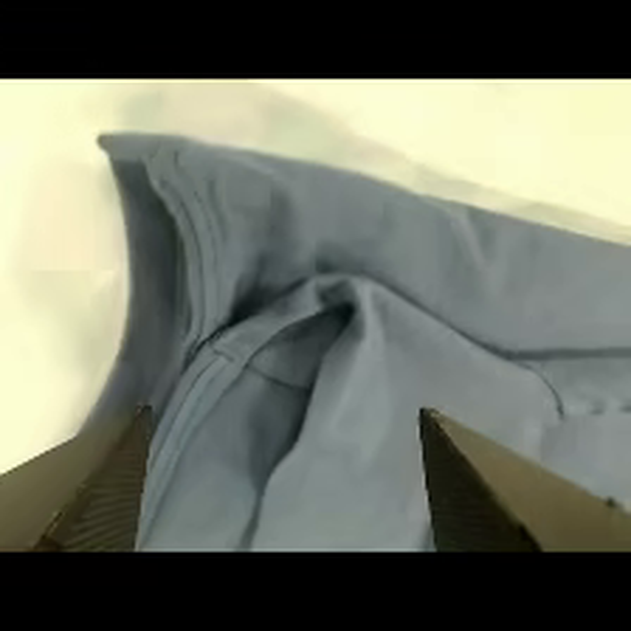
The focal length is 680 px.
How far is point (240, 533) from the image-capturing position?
0.32 m

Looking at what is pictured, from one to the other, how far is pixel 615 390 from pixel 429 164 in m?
0.22

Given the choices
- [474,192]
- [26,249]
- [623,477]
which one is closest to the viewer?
[26,249]

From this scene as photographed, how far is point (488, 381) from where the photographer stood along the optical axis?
1.221 ft

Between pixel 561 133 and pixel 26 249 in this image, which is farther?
pixel 561 133

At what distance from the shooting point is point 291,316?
295mm

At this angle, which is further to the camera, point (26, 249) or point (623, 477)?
point (623, 477)

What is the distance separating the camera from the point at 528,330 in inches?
14.76

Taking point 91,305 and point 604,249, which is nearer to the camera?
point 91,305

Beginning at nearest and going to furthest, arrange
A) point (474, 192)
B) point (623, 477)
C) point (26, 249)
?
1. point (26, 249)
2. point (474, 192)
3. point (623, 477)

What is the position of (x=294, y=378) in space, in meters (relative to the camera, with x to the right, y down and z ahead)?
(0.000, 0.024, 0.311)

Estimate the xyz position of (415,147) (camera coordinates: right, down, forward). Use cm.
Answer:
(5.5, -8.1, 30.5)

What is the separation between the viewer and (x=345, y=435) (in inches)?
13.15

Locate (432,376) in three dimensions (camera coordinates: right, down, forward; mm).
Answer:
(72, 26, 350)

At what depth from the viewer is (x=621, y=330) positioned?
1.362 ft

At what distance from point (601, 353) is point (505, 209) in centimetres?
13.2

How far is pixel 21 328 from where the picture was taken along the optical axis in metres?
0.25

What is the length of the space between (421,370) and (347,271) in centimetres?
7.3

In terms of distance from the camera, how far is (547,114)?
0.34m

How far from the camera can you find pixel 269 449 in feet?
1.04

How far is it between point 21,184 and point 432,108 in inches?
6.99

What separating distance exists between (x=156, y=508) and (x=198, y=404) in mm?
51

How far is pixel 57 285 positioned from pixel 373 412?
166mm
